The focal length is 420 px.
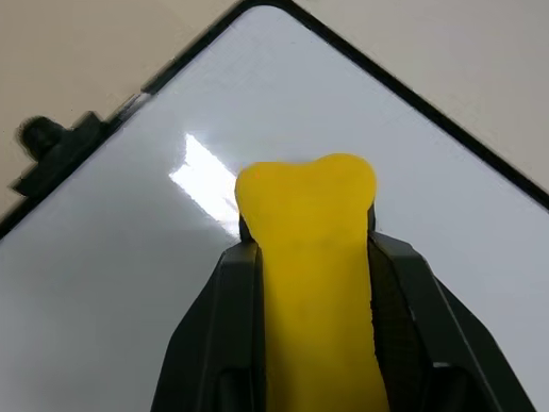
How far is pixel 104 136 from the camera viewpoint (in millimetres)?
117

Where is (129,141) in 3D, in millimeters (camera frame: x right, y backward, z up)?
(-40, -117, 18)

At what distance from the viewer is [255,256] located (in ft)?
0.29

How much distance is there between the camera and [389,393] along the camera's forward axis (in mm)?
76

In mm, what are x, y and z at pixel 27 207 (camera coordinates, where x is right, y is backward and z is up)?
(-66, -110, 0)

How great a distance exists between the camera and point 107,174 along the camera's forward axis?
0.11m

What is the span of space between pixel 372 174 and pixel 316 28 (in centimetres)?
5.3

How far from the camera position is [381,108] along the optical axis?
12.2 centimetres

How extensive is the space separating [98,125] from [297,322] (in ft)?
0.26

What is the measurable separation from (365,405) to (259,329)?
0.03m

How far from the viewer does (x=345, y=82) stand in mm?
124

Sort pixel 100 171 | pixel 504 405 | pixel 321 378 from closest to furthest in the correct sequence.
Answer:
pixel 504 405, pixel 321 378, pixel 100 171

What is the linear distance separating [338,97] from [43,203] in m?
0.09

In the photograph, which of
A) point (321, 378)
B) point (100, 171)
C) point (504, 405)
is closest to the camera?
point (504, 405)

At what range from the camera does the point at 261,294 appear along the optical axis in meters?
0.08

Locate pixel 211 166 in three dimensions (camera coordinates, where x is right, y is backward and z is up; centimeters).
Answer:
(-1.7, -11.6, 1.1)

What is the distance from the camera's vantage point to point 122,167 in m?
0.11

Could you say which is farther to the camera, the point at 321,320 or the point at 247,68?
the point at 247,68

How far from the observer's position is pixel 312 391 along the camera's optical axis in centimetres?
8.0

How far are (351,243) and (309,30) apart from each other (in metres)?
0.07

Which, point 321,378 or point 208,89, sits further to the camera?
point 208,89

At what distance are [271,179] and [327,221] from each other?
0.057 feet
